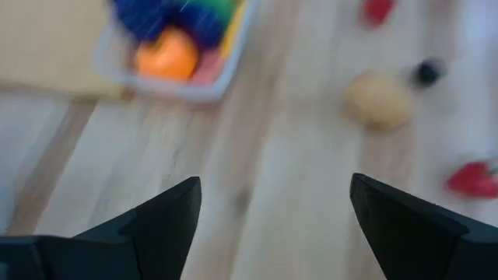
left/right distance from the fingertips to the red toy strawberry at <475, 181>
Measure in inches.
7 inches to the right, approximately.
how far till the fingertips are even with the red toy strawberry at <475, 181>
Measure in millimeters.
Roughly 83 millimeters.
